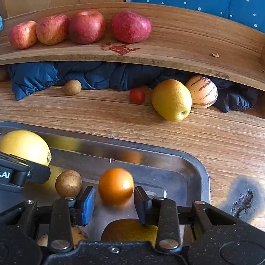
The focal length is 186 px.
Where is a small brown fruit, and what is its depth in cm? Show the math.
Pixel: (68, 183)
Edge pixels: (55, 182), (82, 186)
Apparent span = sqrt((82 - 55)^2 + (186 - 182)^2) = 27 px
Real span ≈ 2.7 cm
Distance = focal length * real span / apparent span = 186 * 2.7 / 27 = 18.6 cm
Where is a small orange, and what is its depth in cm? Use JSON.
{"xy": [115, 186], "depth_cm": 13.8}
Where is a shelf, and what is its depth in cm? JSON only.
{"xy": [186, 50], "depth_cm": 26.2}
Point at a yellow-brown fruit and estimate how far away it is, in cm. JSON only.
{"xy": [129, 229], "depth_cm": 11.6}
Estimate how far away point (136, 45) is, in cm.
27.1
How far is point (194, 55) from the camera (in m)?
0.25
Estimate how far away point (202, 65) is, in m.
0.23
